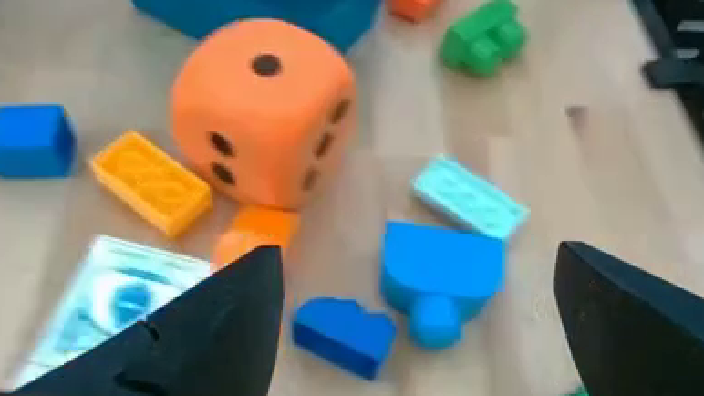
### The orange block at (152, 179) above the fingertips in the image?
yes

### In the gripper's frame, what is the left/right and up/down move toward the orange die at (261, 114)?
left 6.0cm, then down 2.4cm

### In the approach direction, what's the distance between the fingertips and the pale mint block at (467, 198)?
roughly 23.3cm

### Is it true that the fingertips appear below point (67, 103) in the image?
yes

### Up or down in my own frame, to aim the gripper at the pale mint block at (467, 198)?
down

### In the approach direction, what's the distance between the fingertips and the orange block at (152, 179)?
roughly 21.3cm

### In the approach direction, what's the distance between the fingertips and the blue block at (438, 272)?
roughly 16.9cm

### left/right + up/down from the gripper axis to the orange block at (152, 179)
left 12.9cm, then down 7.0cm

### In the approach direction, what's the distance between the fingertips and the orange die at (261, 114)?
roughly 18.7cm

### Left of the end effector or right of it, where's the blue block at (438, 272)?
right

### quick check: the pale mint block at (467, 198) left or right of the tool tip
right

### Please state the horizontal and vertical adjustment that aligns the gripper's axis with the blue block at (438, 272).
right 2.9cm, then down 10.3cm

